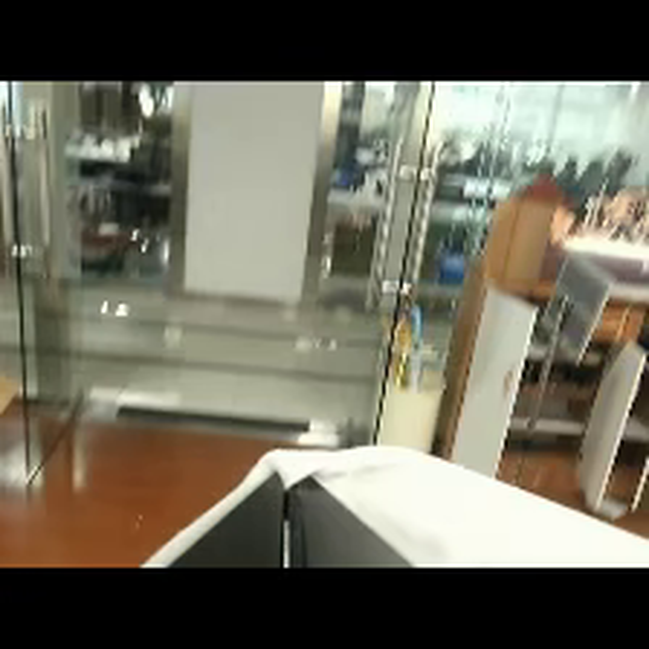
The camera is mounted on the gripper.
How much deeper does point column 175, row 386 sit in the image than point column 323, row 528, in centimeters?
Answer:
159.4cm
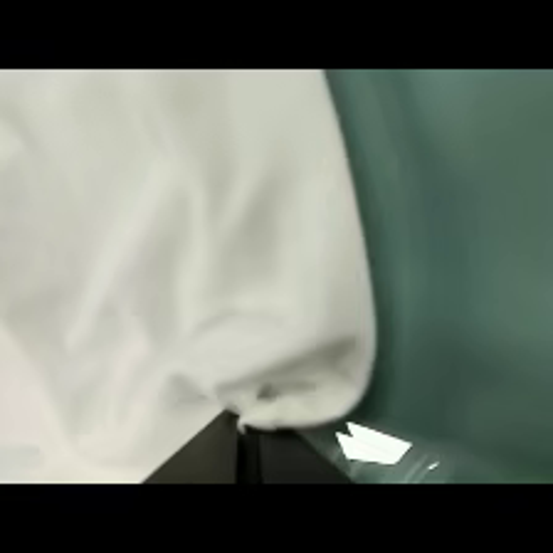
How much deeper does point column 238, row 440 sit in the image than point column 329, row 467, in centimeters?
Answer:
2.2cm
